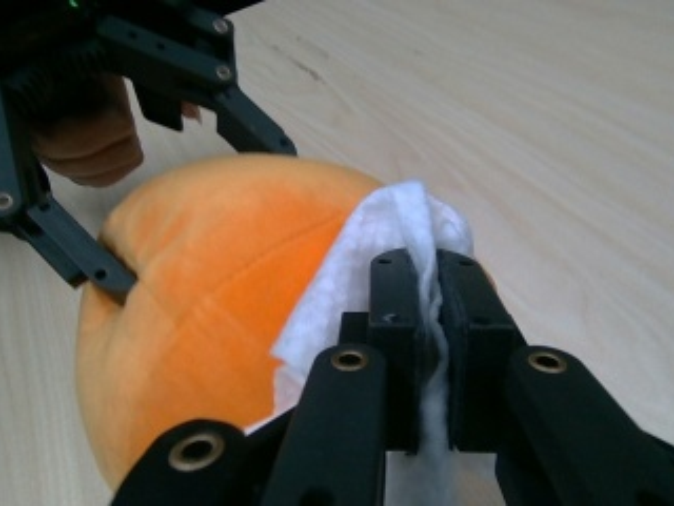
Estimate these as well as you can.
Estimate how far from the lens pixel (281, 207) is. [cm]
11.2 centimeters
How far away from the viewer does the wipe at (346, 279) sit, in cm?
9.9 centimeters
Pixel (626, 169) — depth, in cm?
24.3 centimeters
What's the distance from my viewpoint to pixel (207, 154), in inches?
12.8 inches
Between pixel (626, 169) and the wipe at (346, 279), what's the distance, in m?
0.222 meters
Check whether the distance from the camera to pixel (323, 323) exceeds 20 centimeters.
no
